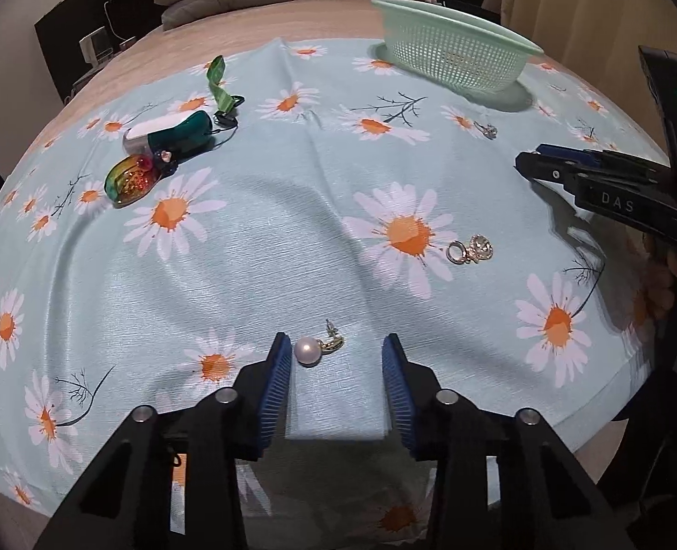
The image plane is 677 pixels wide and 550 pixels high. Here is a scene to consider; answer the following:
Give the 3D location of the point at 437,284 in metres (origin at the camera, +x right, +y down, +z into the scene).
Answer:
(0.045, 0.004, 0.125)

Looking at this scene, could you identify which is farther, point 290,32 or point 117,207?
point 290,32

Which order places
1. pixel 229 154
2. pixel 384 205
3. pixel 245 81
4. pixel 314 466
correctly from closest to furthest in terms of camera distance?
1. pixel 314 466
2. pixel 384 205
3. pixel 229 154
4. pixel 245 81

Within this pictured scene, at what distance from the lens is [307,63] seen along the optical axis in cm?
24.6

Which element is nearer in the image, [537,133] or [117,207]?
[117,207]

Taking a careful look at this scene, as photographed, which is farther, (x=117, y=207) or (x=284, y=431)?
(x=117, y=207)

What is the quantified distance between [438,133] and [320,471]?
0.215 m

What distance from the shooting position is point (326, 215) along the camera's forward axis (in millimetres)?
138

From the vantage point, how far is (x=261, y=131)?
182 millimetres

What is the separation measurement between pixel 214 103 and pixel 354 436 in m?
0.276

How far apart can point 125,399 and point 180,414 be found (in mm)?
53

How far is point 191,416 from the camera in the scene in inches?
2.64

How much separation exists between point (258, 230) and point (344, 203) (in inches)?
1.76

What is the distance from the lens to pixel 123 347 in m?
0.106

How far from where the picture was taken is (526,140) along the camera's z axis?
19.7 centimetres

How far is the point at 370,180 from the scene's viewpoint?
152 mm

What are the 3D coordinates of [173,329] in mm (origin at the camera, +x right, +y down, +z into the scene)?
(-73, 25, 113)

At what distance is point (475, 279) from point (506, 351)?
3.8 cm

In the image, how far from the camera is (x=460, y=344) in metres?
0.114

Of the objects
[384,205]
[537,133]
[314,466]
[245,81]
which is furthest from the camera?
[245,81]

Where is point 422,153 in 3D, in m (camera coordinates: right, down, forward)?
(0.054, -0.078, 0.169)

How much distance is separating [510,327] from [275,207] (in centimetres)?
13.0

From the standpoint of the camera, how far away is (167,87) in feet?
0.839
